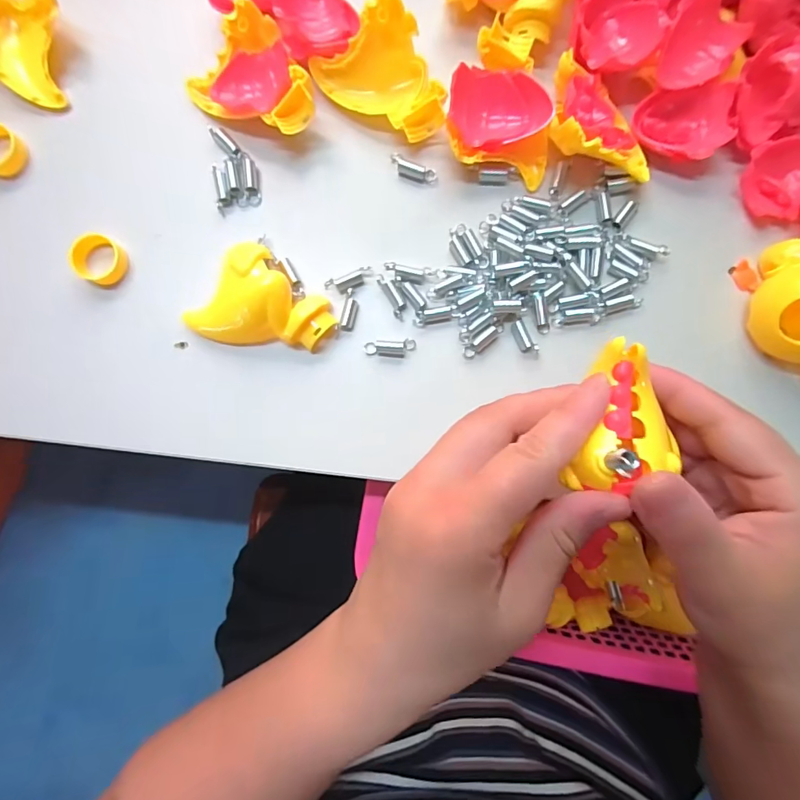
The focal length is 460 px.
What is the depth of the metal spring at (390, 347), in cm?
25.5
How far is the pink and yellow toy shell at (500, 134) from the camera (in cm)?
25.1
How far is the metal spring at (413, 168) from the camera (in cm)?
26.1
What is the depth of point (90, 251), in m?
0.245
